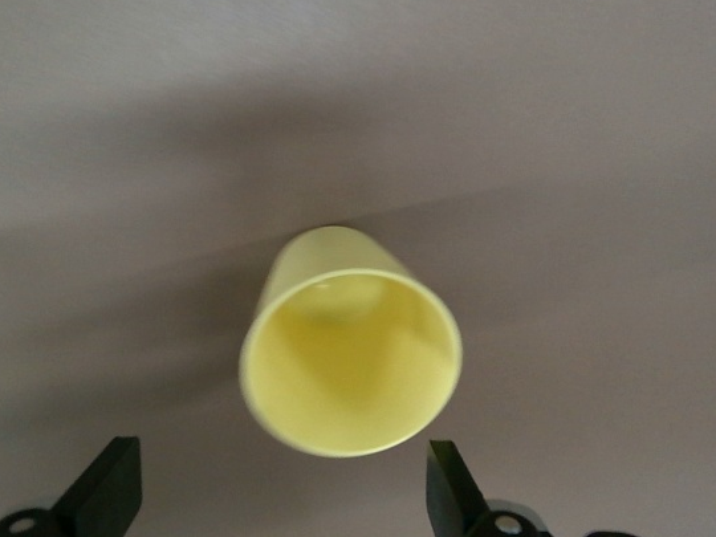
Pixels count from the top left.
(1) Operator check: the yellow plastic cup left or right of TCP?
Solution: Right
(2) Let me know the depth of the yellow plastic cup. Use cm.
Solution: 24.4 cm
